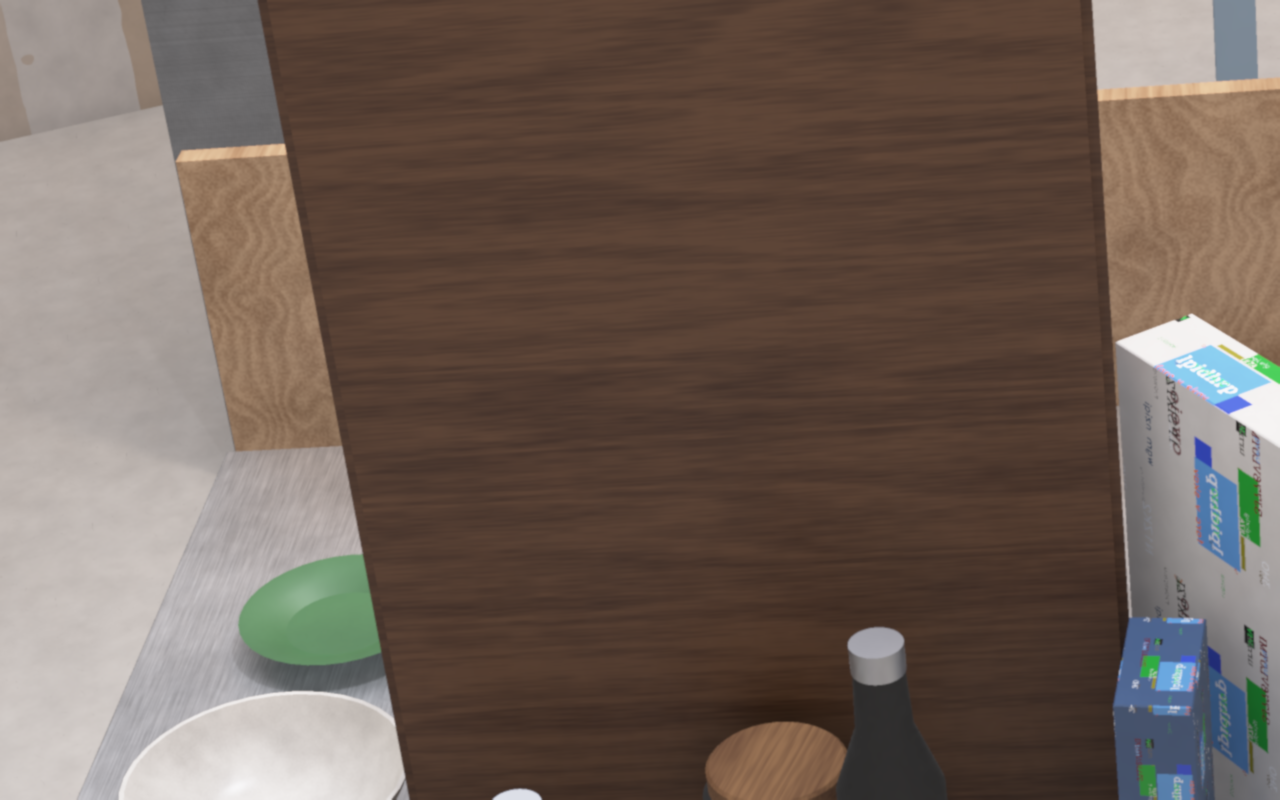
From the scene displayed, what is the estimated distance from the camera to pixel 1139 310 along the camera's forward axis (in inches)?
95.81

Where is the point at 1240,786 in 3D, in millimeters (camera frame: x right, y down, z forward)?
(344, 222, 1890)

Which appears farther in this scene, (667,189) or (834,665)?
(834,665)

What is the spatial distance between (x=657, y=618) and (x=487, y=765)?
0.495 feet

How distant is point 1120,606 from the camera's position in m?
1.878

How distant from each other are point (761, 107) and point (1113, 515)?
0.316 metres

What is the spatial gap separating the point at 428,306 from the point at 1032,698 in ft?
1.380

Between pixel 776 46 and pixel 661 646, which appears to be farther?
pixel 661 646

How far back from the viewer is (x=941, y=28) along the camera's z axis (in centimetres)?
171.2

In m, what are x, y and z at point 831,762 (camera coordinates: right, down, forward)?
(0.109, 0.206, 1.875)

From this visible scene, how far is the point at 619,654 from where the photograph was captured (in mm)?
1923

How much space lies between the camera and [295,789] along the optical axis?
2.100 meters

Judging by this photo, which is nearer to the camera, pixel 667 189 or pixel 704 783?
pixel 667 189

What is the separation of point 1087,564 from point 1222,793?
167 millimetres

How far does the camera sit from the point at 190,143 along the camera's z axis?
156.29 inches

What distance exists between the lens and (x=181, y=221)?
4.924m

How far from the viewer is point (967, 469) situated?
184.0 centimetres
